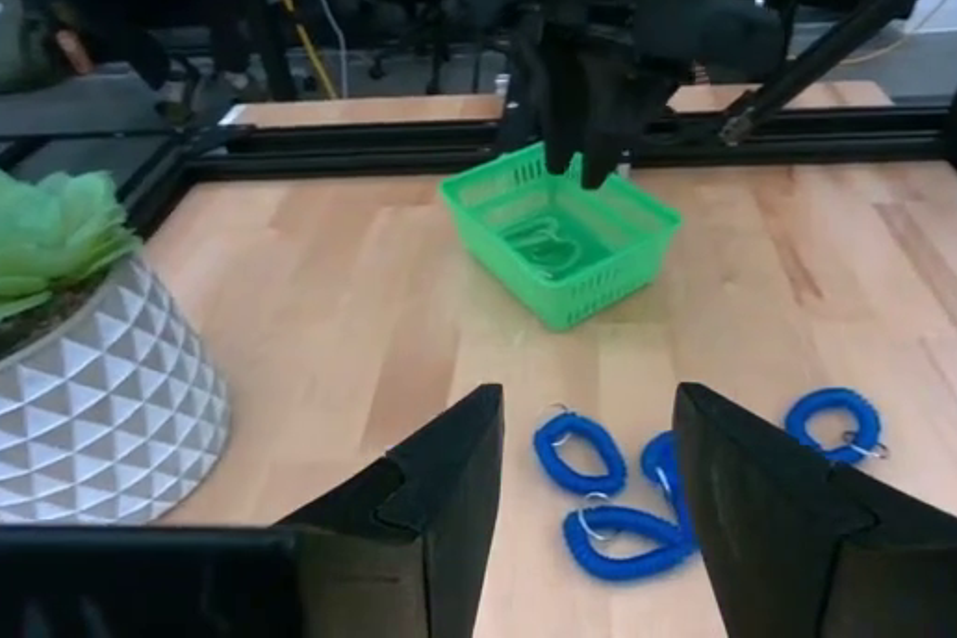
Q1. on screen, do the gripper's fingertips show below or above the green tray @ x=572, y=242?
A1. below

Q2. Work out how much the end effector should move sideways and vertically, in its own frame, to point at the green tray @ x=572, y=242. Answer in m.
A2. right 0.016 m, then down 0.057 m

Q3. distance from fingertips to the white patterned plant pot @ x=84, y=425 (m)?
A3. 0.268 m

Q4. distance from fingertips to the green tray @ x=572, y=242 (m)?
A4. 0.375 m

